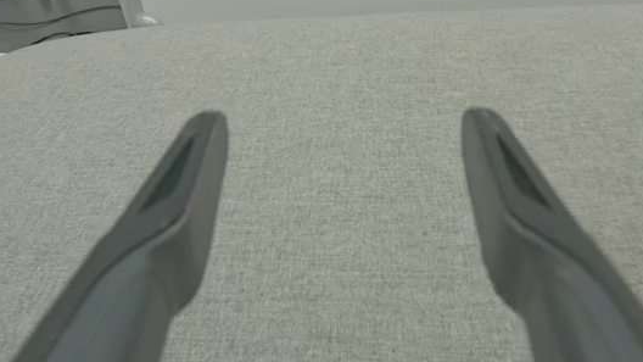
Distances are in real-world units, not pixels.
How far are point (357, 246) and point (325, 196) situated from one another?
1.30 inches

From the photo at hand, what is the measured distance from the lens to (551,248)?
0.249ft

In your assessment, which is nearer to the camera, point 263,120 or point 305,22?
point 263,120

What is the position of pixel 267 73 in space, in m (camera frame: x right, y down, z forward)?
(-0.034, -0.067, 0.364)

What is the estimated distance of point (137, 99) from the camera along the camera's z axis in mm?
362

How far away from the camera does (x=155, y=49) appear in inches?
16.58

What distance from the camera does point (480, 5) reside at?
2.110ft

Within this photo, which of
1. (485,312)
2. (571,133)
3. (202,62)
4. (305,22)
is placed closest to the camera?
(485,312)

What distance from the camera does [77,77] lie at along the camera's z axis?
0.40 meters

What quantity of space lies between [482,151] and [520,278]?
2.2 cm

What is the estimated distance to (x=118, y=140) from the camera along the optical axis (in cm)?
32.8

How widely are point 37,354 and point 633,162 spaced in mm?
266

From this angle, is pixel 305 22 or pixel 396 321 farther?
pixel 305 22

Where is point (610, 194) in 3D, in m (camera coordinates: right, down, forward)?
(0.124, 0.005, 0.256)

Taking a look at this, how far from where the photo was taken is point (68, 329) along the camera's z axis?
67 millimetres

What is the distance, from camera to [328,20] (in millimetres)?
436

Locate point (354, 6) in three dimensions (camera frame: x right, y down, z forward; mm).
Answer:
(40, -203, 670)

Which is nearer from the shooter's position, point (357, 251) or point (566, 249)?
point (566, 249)

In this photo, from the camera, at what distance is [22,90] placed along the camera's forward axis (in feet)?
1.30

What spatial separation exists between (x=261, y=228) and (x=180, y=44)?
20.6 centimetres

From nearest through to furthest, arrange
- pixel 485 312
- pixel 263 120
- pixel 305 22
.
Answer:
pixel 485 312, pixel 263 120, pixel 305 22

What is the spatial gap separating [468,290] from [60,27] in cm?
132.1

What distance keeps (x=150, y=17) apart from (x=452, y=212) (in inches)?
23.13
